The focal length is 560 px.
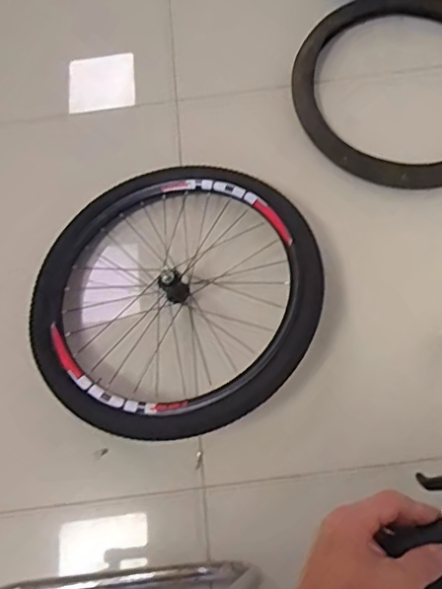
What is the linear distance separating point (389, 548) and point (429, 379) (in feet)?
2.015

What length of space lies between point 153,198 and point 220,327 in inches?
13.48

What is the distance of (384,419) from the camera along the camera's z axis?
1.008 m

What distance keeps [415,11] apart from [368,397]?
0.881m

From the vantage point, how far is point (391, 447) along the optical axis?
1.000m

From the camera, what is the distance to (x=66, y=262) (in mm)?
1126

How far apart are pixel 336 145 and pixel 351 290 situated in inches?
12.98

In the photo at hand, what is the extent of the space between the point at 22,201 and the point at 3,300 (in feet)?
0.729

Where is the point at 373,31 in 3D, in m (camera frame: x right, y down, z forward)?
(0.339, -0.586, 1.199)

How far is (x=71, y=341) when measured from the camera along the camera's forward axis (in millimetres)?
1051

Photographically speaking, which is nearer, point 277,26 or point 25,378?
point 25,378

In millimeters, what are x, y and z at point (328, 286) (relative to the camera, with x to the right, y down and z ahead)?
(192, -14, 997)

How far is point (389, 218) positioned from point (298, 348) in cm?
31.0

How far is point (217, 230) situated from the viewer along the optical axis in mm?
1100

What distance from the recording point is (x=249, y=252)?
1057mm

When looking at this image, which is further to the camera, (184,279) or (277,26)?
(277,26)

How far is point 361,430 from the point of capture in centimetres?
101.1

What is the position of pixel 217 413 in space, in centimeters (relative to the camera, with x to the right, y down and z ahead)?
(-0.4, 19.1, 92.3)

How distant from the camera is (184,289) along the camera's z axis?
103.6 centimetres

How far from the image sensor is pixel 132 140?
1.308 metres

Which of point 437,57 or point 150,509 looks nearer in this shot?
point 150,509
